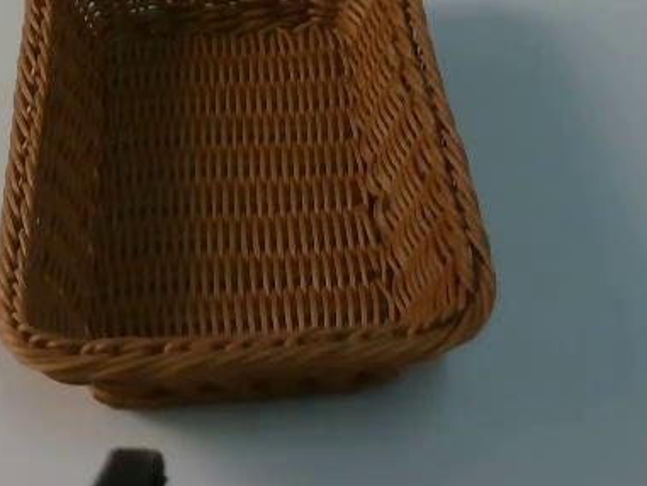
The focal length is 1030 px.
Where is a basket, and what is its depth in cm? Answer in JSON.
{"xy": [241, 218], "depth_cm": 51.5}
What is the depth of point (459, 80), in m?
0.580
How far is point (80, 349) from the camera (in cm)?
39.5
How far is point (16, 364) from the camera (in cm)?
46.8
